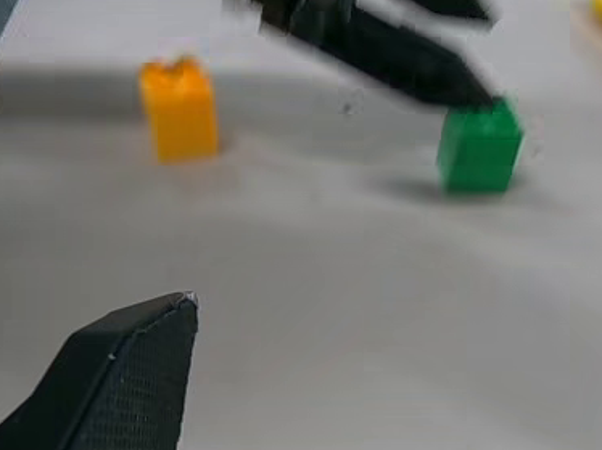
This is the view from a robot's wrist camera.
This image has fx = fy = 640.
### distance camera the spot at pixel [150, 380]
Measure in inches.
3

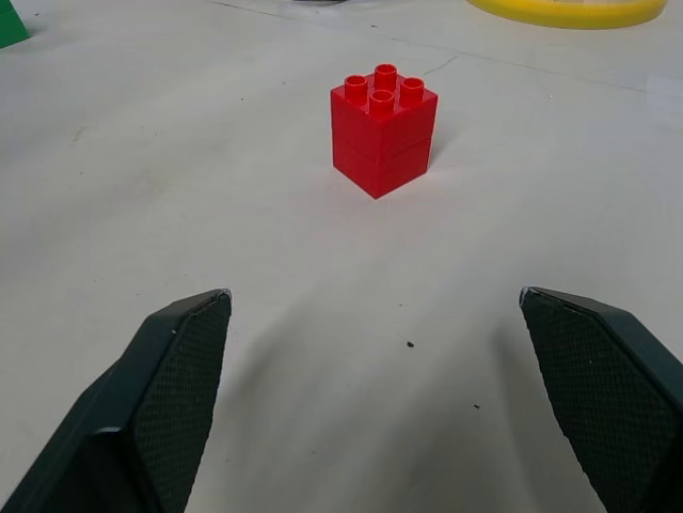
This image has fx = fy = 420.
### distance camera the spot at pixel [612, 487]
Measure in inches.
3

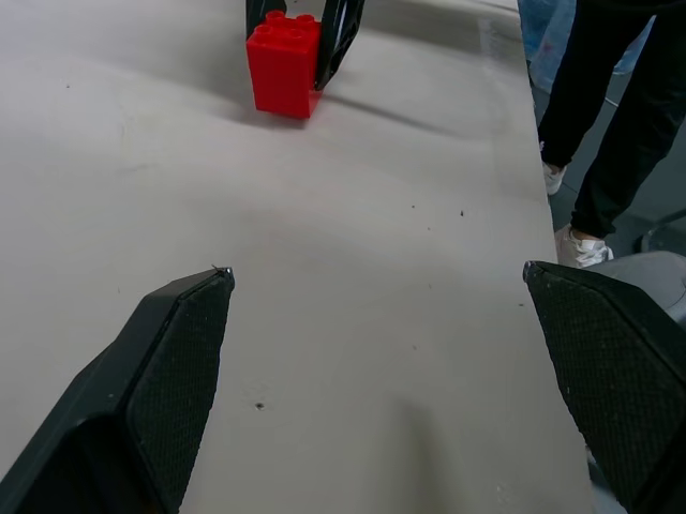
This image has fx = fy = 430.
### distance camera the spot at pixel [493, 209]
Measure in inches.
8

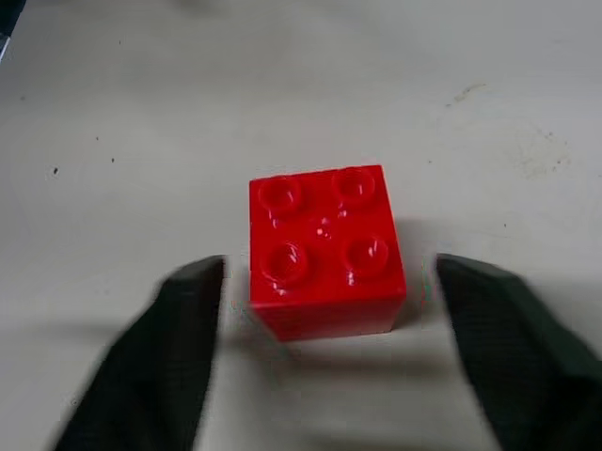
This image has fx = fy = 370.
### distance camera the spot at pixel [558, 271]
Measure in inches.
4

